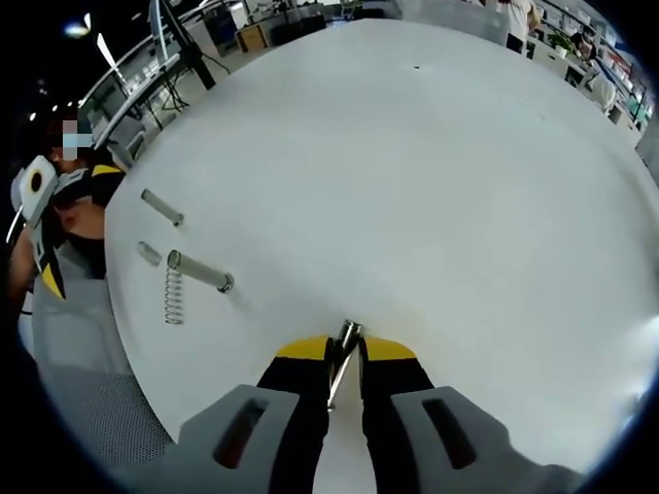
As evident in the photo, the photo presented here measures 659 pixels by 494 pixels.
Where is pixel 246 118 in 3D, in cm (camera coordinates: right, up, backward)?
(-13.4, 17.9, -26.0)

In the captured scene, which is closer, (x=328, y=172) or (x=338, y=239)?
(x=338, y=239)

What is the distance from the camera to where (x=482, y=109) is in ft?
0.647

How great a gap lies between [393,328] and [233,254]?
136 millimetres

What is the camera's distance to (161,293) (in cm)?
16.4

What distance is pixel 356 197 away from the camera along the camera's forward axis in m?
0.168

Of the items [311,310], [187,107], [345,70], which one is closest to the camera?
[311,310]

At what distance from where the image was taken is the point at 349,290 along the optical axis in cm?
13.9

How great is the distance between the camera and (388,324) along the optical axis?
0.126 m

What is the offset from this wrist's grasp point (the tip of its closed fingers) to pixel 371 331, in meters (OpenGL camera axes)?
(0.016, 0.006, -0.001)

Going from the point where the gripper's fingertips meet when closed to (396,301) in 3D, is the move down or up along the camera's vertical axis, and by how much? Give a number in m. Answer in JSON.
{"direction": "up", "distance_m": 0.024}

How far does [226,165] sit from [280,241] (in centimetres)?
13.7

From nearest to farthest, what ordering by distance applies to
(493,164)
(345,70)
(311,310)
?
(311,310) < (493,164) < (345,70)

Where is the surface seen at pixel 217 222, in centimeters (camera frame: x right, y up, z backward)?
(-11.5, 1.8, -18.4)

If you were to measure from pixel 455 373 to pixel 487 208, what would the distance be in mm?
126

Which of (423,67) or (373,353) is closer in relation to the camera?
(373,353)

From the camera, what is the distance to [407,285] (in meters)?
0.134

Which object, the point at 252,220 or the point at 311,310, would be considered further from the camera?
the point at 252,220

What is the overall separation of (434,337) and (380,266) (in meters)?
0.059

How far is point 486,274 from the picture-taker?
12.6cm

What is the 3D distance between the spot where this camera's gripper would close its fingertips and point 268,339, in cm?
5.3

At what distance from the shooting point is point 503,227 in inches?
5.36

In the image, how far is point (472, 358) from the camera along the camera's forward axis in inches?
4.17

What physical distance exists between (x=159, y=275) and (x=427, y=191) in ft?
0.902

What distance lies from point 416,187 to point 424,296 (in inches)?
3.36

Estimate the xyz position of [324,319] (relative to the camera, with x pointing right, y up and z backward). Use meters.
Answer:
(-0.009, -0.050, -0.134)

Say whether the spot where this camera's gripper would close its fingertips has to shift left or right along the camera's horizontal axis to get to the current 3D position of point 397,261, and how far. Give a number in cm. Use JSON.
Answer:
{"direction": "right", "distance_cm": 3.5}
